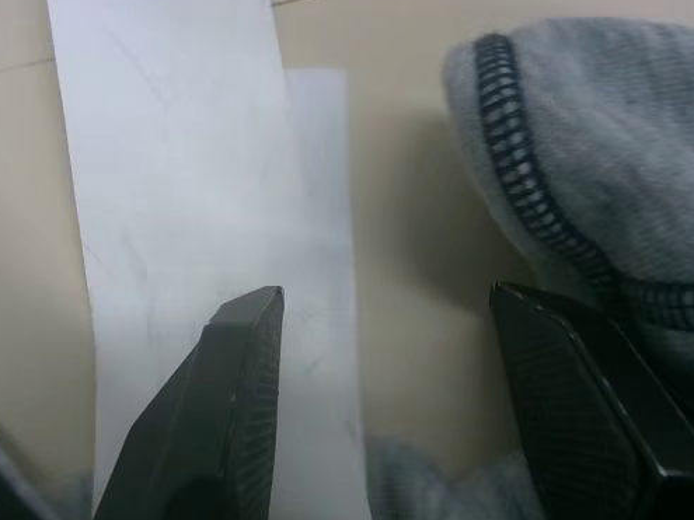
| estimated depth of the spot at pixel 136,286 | 10.1 centimeters |
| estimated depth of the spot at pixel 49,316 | 9.9 centimeters |
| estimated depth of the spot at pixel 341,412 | 9.6 centimeters |
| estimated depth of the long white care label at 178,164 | 10.8 centimeters |
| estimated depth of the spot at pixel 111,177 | 10.6 centimeters |
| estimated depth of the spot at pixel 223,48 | 11.5 centimeters |
